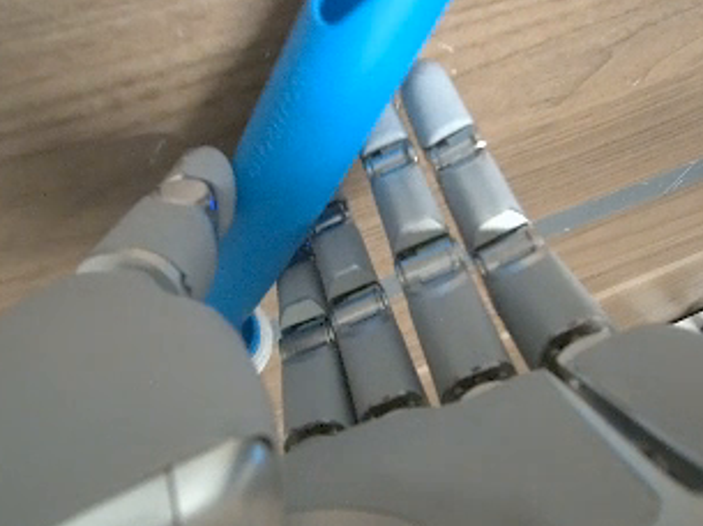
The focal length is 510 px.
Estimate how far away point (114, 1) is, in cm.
11.4
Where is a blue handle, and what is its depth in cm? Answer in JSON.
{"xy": [323, 86], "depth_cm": 10.9}
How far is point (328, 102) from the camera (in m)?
0.110
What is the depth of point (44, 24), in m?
0.111
